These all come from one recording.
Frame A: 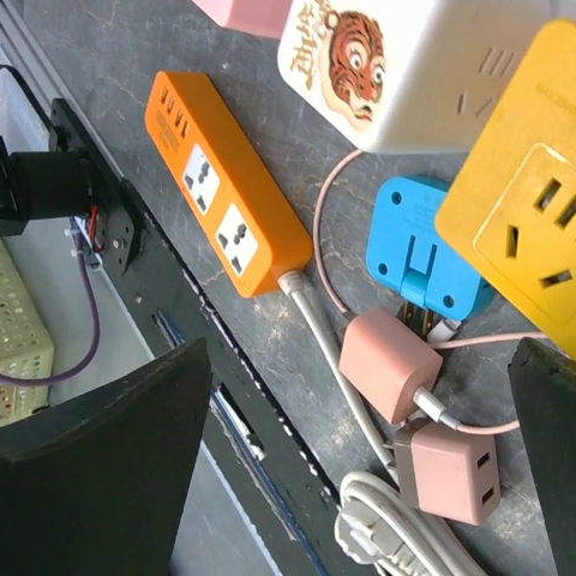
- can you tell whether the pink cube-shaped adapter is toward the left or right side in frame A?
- Right
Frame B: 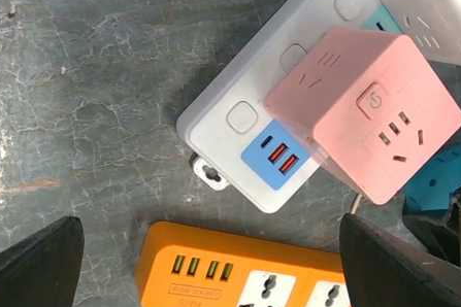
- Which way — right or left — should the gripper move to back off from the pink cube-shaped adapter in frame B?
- Left
